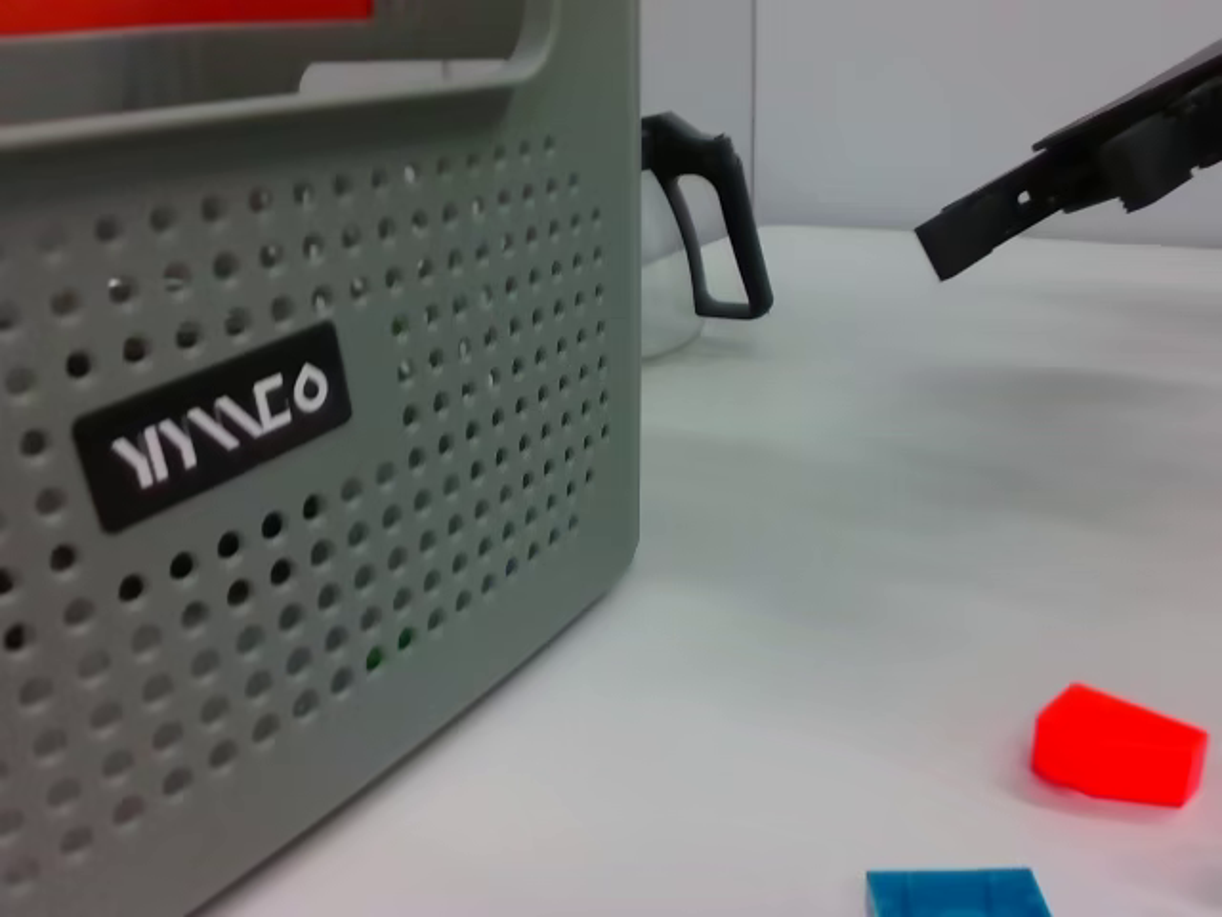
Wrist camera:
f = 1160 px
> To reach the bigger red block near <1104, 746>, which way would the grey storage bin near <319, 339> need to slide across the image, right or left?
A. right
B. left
A.
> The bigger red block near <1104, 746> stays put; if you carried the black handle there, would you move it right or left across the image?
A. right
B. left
A.
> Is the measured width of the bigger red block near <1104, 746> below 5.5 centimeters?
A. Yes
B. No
A.
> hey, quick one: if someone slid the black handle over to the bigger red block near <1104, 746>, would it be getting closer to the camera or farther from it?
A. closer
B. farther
A.
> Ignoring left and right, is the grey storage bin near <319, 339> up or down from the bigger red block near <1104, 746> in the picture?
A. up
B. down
A.
